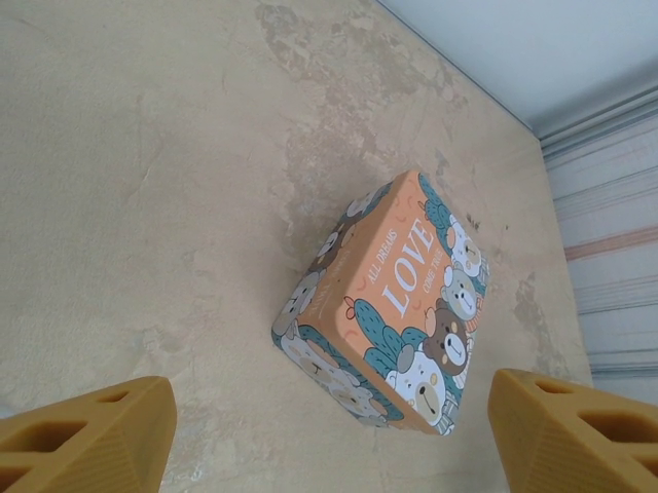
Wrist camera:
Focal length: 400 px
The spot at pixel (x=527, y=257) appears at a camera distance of 0.624 m.
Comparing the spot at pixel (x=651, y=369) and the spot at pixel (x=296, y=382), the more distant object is the spot at pixel (x=651, y=369).
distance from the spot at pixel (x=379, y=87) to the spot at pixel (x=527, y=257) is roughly 0.356 m
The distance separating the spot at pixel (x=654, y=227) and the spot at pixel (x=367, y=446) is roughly 0.693 m.
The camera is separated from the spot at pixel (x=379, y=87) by 0.476 m.
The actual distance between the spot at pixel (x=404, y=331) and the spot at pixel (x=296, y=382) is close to 0.088 m.
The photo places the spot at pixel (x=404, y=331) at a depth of 0.275 m.
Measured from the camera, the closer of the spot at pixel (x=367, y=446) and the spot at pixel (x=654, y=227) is the spot at pixel (x=367, y=446).
